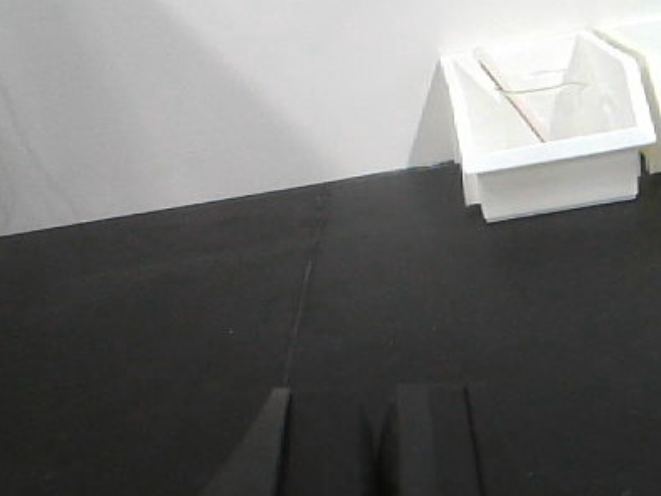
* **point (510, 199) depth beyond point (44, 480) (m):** 0.204
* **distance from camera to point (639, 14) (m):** 0.823
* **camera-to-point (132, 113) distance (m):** 0.892
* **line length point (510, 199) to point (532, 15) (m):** 0.252
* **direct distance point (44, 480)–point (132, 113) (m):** 0.499
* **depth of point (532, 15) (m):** 0.830
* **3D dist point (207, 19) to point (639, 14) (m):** 0.439
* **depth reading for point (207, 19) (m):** 0.852
